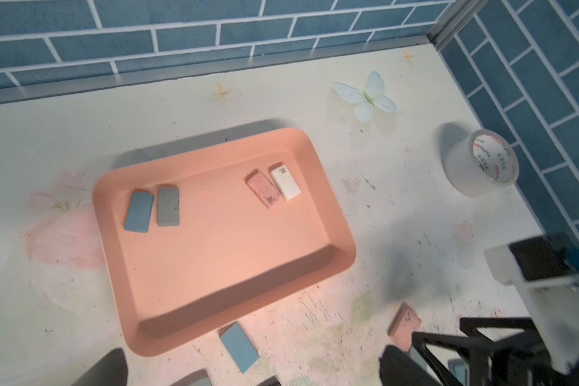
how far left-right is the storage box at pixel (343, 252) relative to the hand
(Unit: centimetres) From here, 11.7 cm right.
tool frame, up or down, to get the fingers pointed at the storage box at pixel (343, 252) It's down in the gripper's frame.
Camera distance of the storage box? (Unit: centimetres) The storage box sits about 33.1 cm away.
